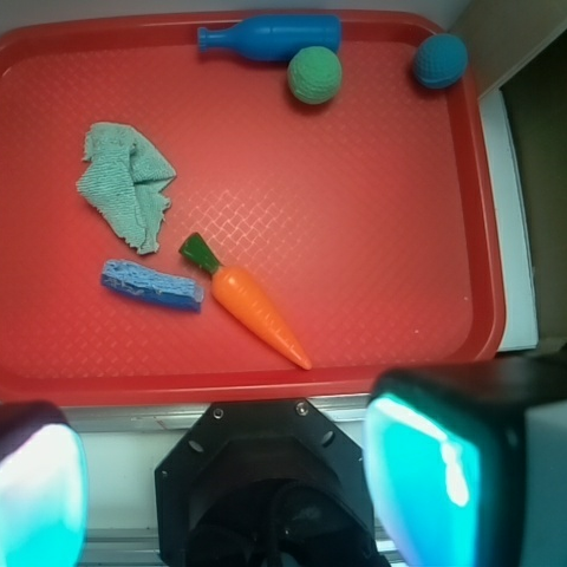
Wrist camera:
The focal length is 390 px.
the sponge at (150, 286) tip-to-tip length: 73 millimeters
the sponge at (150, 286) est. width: 23 millimeters
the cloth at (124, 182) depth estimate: 278 millimeters
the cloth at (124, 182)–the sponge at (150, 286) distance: 78 millimeters
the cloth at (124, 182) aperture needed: 62 millimeters
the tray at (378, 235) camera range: 292 millimeters
